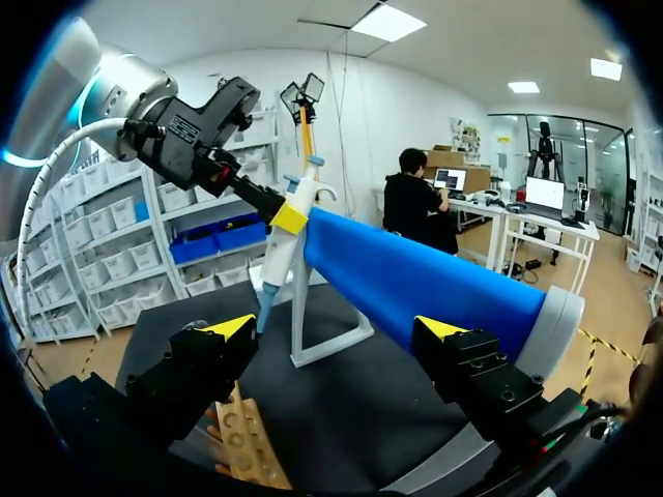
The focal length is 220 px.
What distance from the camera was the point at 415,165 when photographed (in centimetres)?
148.0

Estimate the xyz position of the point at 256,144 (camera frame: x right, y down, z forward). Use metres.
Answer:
(-0.639, -0.782, 1.553)

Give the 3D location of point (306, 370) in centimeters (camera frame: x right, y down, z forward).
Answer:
(-5.2, 22.5, 33.3)

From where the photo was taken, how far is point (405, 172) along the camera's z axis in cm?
153.1

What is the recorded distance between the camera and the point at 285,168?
2157 mm

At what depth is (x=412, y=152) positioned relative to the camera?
1.474 meters

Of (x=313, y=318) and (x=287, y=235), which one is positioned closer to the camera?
(x=287, y=235)

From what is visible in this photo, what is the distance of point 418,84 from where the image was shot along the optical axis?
105.68 inches

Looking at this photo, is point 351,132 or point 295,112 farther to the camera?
point 351,132

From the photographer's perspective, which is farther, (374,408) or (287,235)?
(374,408)

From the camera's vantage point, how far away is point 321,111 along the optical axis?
2198 millimetres

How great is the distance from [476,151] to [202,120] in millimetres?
5070

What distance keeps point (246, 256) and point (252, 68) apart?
2046mm

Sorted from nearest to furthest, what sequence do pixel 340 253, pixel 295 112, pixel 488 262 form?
1. pixel 340 253
2. pixel 488 262
3. pixel 295 112

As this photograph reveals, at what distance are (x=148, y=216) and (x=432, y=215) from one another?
90.39 inches

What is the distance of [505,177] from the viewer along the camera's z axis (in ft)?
13.033

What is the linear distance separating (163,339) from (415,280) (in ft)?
1.982

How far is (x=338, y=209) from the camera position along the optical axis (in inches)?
103.02

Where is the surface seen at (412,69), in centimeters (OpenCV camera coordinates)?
(123.4, -276.2, 254.3)

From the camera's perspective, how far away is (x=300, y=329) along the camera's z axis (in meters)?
0.331

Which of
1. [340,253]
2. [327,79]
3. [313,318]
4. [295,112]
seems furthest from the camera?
[327,79]

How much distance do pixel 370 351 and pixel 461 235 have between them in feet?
9.661

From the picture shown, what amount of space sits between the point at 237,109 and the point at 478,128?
5363 millimetres
